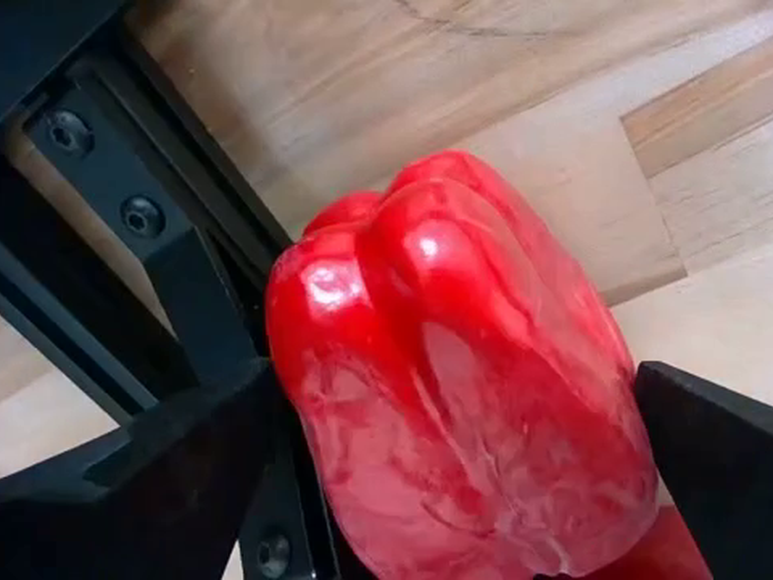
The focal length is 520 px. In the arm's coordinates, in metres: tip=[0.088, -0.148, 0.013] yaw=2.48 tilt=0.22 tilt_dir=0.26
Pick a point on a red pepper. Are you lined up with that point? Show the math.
Red pepper: pixel (458, 379)
Spot straight below the gripper: (468, 385)
Gap right in the picture ~ -0.002 m
Gap up in the picture ~ 0.017 m
Picture right, in the arm's axes = (cos(yaw), sin(yaw)) = (cos(2.48), sin(2.48)) = (-0.789, 0.614)
Picture up, in the arm's axes = (-sin(yaw), cos(yaw)) = (-0.614, -0.789)
Move = gap right * picture right + gap up * picture up = -0.002 * (-0.789, 0.614) + 0.017 * (-0.614, -0.789) = (-0.009, -0.015) m
Target = tip + move = (0.088, -0.148) + (-0.009, -0.015) = (0.079, -0.163) m
Length of the move = sqrt((-0.009)**2 + (-0.015)**2) = 0.017 m
Lined up (within 0.02 m)? 0.017 < 0.02, so yes
